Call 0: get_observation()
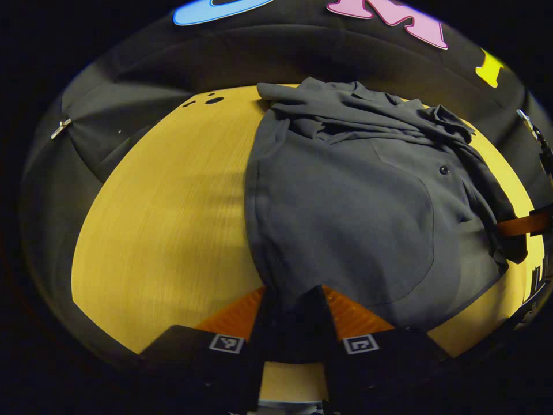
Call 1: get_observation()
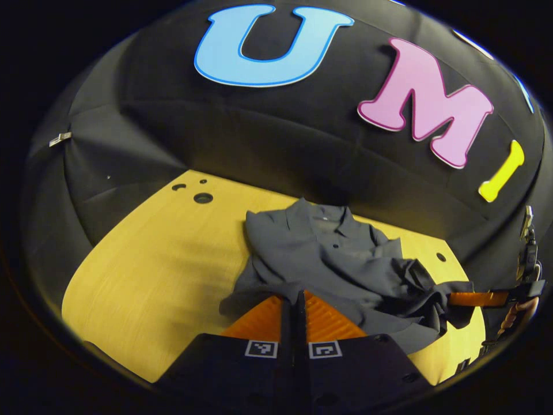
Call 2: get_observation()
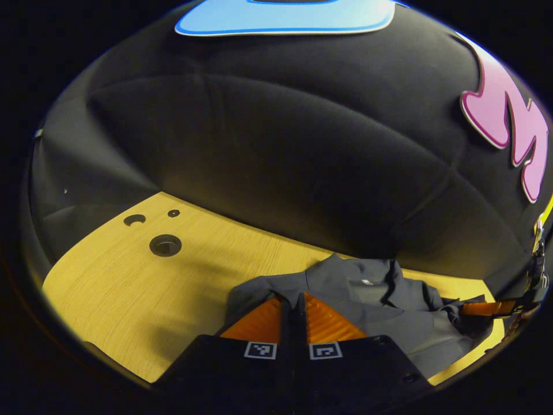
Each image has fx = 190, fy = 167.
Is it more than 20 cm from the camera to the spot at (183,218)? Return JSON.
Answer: {"estimate": true}
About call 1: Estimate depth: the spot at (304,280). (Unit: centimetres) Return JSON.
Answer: {"estimate_cm": 28.3}
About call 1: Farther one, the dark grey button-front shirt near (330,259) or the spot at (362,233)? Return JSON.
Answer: {"estimate": "spot at (362,233)"}
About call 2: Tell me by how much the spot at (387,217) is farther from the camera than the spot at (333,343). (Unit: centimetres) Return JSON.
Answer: {"estimate_cm": 16.9}
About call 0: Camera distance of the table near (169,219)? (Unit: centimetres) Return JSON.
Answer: {"estimate_cm": 19.3}
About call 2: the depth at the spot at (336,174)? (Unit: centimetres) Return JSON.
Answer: {"estimate_cm": 21.2}
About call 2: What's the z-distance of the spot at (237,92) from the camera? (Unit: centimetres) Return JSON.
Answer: {"estimate_cm": 17.0}
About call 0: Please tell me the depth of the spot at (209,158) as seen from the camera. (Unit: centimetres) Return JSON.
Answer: {"estimate_cm": 24.9}
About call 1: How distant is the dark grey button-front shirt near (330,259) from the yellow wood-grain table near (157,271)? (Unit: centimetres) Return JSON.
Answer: {"estimate_cm": 32.3}
